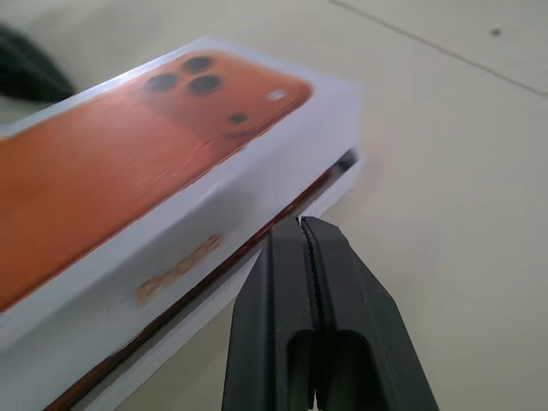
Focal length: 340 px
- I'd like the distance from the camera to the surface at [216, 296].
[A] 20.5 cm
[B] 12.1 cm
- [B] 12.1 cm
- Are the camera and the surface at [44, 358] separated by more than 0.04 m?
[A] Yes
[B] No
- [A] Yes
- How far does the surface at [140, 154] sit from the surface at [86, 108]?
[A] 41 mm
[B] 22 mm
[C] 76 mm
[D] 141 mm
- [A] 41 mm
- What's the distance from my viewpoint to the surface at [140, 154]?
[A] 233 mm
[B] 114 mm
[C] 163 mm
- [B] 114 mm
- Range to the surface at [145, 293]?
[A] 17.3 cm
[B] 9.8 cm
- [B] 9.8 cm
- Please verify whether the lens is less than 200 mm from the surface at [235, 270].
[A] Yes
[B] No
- [A] Yes
